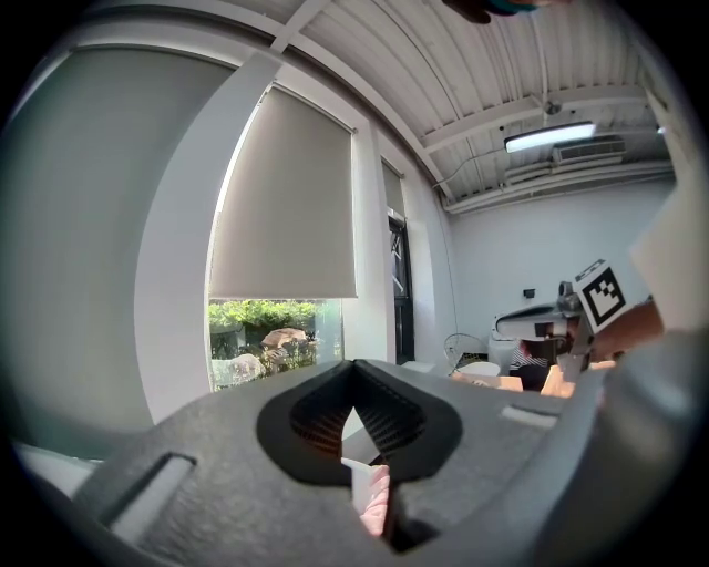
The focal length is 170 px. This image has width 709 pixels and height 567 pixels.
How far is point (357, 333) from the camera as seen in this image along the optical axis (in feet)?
3.416

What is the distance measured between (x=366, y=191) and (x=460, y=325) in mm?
2475

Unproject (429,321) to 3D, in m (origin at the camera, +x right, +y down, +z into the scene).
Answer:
(0.749, 0.429, 1.535)

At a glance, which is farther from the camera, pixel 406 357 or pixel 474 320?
pixel 474 320

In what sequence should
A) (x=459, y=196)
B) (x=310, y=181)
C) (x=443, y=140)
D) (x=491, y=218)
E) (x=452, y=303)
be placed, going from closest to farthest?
(x=310, y=181)
(x=443, y=140)
(x=452, y=303)
(x=491, y=218)
(x=459, y=196)

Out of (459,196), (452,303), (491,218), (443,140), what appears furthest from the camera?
(459,196)

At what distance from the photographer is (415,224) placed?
1709 millimetres

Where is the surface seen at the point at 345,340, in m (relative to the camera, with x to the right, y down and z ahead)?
(-0.058, 0.435, 1.122)

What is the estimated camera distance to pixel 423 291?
1.602 meters

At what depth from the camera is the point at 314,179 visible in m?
0.893

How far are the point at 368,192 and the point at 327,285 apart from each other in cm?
68.5

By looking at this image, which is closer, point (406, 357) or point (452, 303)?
point (406, 357)

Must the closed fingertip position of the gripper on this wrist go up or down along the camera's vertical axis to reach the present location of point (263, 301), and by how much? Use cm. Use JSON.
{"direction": "down", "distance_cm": 7.1}

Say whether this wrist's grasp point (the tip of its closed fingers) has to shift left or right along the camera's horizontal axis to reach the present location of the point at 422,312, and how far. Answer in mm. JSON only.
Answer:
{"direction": "right", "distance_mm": 689}

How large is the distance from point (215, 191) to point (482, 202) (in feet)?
10.388

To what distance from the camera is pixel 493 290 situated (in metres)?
2.240

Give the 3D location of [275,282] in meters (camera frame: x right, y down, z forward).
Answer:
(-0.340, 0.020, 0.687)

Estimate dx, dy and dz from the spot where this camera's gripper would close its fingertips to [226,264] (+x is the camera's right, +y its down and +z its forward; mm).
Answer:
(-494, -108, 439)

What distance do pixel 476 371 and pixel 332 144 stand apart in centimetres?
213.3

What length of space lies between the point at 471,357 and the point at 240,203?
3.472 meters

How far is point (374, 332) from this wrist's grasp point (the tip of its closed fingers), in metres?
0.883

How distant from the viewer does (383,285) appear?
36.53 inches

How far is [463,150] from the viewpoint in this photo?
161.0 centimetres

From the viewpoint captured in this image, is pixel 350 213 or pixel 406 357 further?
pixel 406 357

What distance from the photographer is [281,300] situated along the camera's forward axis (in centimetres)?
89.1

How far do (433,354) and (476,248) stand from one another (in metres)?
2.103

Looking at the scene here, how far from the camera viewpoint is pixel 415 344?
1.603 metres
